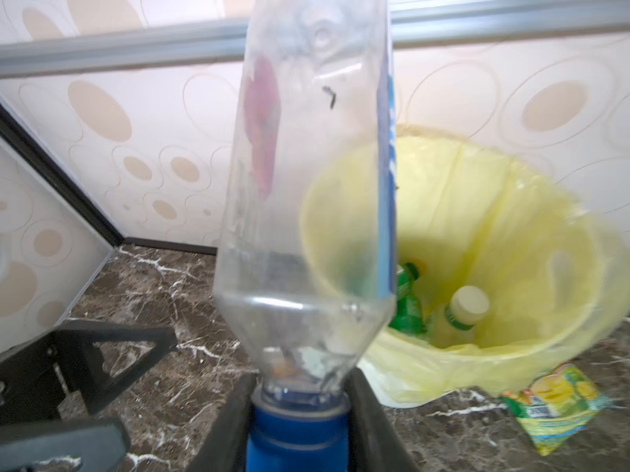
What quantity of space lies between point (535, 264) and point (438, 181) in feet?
0.474

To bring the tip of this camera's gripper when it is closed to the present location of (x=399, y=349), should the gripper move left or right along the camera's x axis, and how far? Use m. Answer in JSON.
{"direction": "right", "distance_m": 0.067}

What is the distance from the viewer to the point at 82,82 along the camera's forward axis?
1.314ft

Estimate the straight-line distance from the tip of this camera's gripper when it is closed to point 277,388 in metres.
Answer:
0.024

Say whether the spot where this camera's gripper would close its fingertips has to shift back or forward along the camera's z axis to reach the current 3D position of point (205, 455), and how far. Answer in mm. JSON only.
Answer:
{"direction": "back", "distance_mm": 36}

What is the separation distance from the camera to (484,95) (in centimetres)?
33.1

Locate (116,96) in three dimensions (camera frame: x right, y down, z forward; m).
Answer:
(-0.324, -0.214, 0.410)

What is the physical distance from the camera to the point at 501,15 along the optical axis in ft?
0.822

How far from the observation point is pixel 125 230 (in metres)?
0.705

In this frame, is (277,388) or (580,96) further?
(580,96)

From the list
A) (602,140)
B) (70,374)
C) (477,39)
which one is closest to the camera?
(70,374)

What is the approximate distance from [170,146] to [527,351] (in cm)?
54.9

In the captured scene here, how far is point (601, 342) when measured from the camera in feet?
1.536

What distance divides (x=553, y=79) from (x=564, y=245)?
0.589 feet

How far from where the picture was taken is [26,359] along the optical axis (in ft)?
0.504

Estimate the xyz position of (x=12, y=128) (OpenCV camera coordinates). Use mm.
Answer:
(-585, -194, 474)

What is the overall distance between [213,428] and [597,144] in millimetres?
499

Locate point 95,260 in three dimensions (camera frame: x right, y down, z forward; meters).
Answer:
(-0.595, 0.061, 0.682)

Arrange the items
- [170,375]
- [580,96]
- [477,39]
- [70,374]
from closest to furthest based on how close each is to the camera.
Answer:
[70,374]
[477,39]
[580,96]
[170,375]

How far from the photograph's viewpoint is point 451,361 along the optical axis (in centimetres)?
18.6

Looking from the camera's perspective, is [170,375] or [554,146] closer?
[554,146]

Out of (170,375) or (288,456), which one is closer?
(288,456)

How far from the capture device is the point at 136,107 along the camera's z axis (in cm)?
42.0

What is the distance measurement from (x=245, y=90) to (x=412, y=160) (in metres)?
0.326

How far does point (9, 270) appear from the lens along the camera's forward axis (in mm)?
507

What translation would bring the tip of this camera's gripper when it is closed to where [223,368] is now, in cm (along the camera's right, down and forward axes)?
(-16.3, 17.8, 38.3)

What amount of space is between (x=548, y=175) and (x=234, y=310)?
0.487 metres
